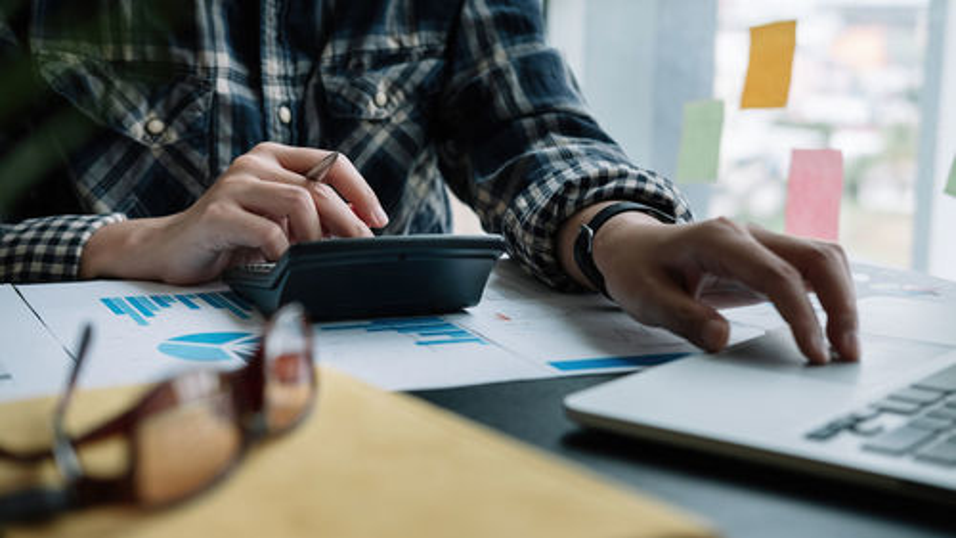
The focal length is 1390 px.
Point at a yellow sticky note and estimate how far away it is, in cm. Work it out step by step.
Pixel: (769, 66)
Opposite edges: (760, 108), (779, 23)
Size in pixels = sqrt((779 - 760)^2 + (108 - 23)^2) = 87 px
Real size ≈ 7.3 cm
Distance from the camera = focal length * real size / size in pixels = 1390 * 7.3 / 87 = 116.6 cm
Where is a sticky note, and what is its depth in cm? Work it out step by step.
Pixel: (815, 194)
Opposite edges: (811, 236), (817, 150)
Size in pixels = sqrt((817 - 811)^2 + (236 - 150)^2) = 86 px
Real size ≈ 7.2 cm
Distance from the camera = focal length * real size / size in pixels = 1390 * 7.2 / 86 = 116.4 cm
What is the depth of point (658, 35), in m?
1.50
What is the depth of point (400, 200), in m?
1.19
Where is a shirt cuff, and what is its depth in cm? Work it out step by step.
Pixel: (574, 198)
Opposite edges: (509, 242), (662, 177)
Size in pixels = sqrt((662 - 509)^2 + (242 - 177)^2) = 166 px
Real size ≈ 11.3 cm
Distance from the camera = focal length * real size / size in pixels = 1390 * 11.3 / 166 = 94.6 cm
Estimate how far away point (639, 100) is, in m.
1.53
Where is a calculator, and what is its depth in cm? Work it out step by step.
Pixel: (373, 276)
Opposite edges: (230, 286), (494, 265)
Size in pixels = sqrt((494 - 230)^2 + (286 - 265)^2) = 265 px
Real size ≈ 15.5 cm
Distance from the camera = focal length * real size / size in pixels = 1390 * 15.5 / 265 = 81.3 cm
